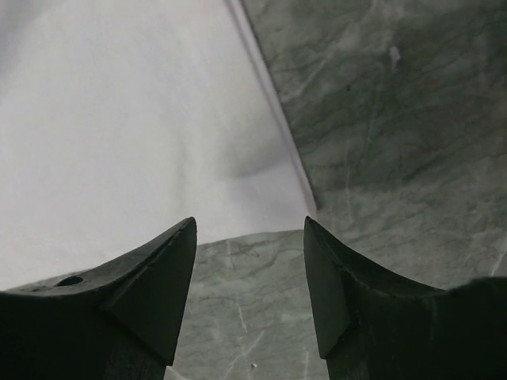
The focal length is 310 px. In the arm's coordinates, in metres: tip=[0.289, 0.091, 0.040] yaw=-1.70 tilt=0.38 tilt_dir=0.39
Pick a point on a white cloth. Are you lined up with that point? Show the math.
White cloth: at (143, 122)
Where the gripper would land: (261, 194)
Offset right in the picture ≈ -0.062 m
Offset up in the picture ≈ 0.039 m
Picture right, in the arm's axes = (cos(yaw), sin(yaw)) = (cos(-1.70), sin(-1.70)) = (-0.129, -0.992)
Picture up, in the arm's axes = (-sin(yaw), cos(yaw)) = (0.992, -0.129)
Move = offset right × picture right + offset up × picture up = -0.062 × (-0.129, -0.992) + 0.039 × (0.992, -0.129) = (0.047, 0.056) m
New position = tip + move = (0.289, 0.091) + (0.047, 0.056) = (0.336, 0.147) m
Length of the move = √(0.047² + 0.056²) = 0.073 m
Lined up (within 0.02 m)? 0.073 ≥ 0.02, so no
